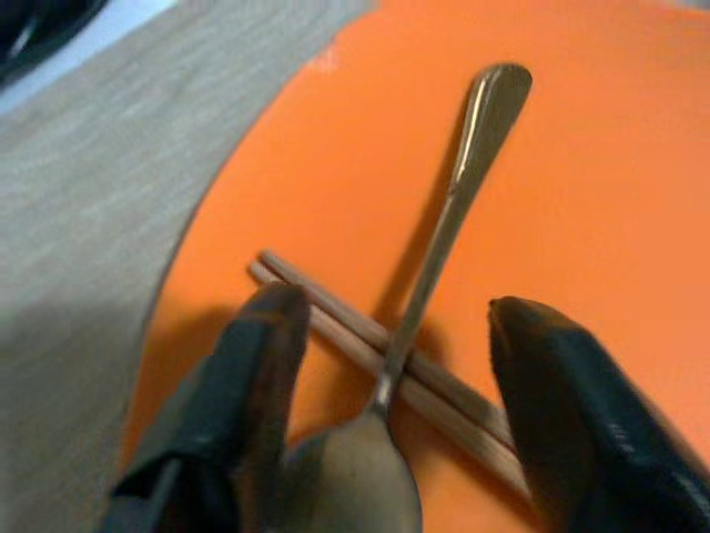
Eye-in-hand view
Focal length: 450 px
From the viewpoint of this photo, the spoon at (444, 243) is 0.132 meters away.
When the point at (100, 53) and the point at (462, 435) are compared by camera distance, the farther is the point at (100, 53).
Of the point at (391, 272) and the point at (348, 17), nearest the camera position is the point at (391, 272).
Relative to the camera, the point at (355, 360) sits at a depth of 0.123 meters.
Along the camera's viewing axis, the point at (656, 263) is 0.118 meters out.
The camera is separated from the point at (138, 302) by 0.153 meters.
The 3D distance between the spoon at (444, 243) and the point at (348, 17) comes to 0.123 meters.
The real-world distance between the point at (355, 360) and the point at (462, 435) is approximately 0.034 meters.
